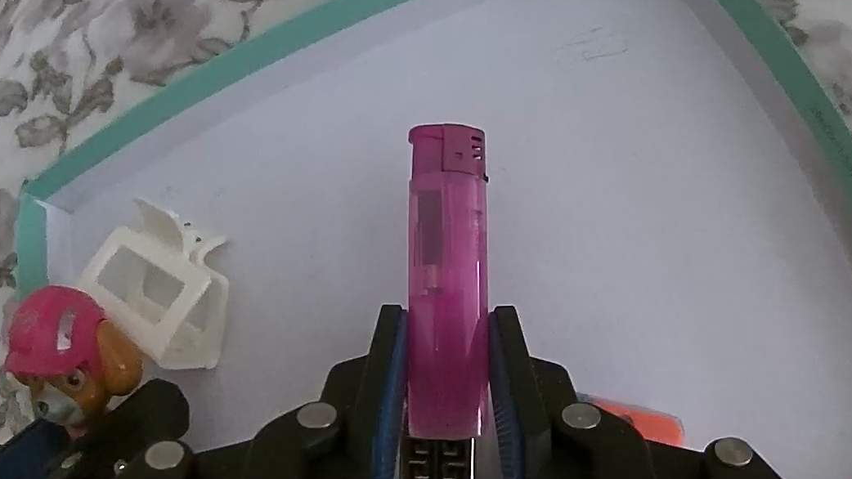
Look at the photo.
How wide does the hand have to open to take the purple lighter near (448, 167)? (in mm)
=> 18 mm
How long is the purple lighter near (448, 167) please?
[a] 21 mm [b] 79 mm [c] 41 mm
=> b
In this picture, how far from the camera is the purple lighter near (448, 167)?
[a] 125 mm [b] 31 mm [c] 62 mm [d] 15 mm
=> a
